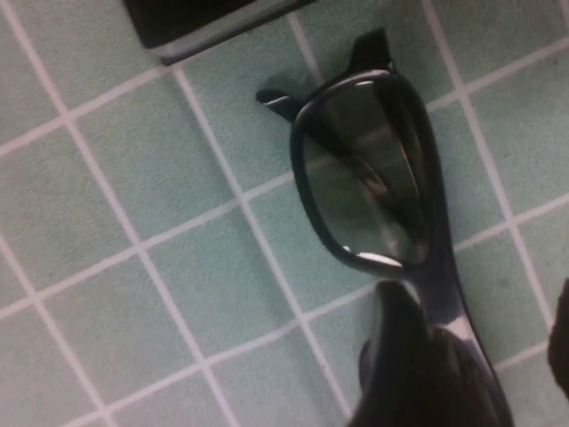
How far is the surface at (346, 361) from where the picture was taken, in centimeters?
20.6 cm.
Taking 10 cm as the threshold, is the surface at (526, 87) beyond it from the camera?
Yes.
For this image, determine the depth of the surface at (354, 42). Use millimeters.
184 mm.
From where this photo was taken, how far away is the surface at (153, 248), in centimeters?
19.7 cm.
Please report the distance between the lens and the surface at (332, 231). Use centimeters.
18.0 cm.
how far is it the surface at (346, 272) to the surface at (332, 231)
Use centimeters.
2.6 cm.
